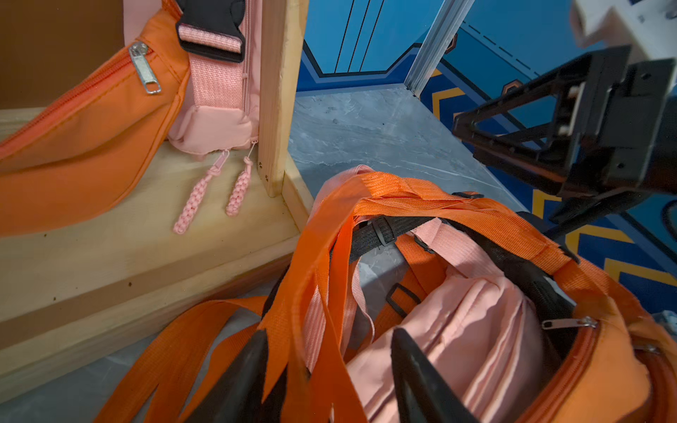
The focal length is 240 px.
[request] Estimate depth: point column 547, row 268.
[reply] Approximately 23.4 centimetres.
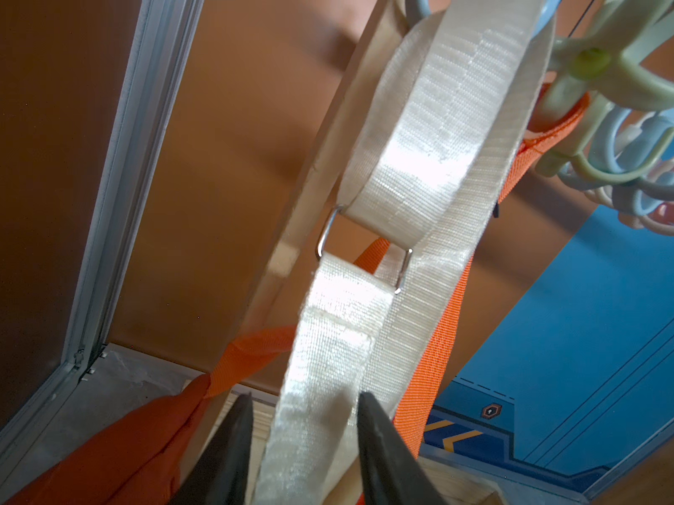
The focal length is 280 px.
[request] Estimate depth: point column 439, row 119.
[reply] Approximately 9.5 centimetres.
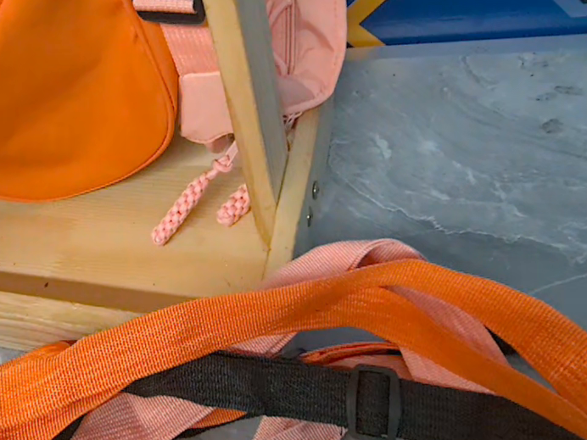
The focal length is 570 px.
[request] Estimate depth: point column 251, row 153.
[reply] Approximately 33.1 centimetres.
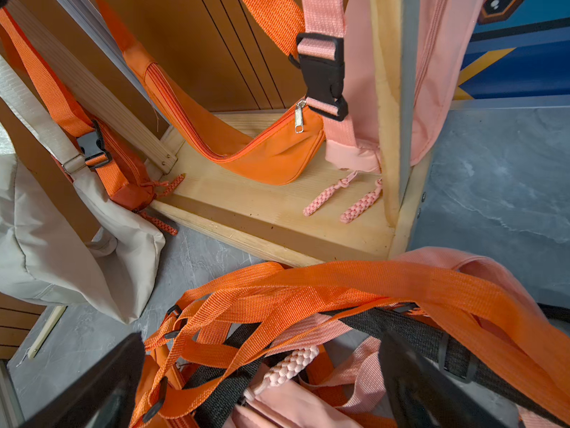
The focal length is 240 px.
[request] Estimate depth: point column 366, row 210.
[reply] Approximately 34.8 centimetres.
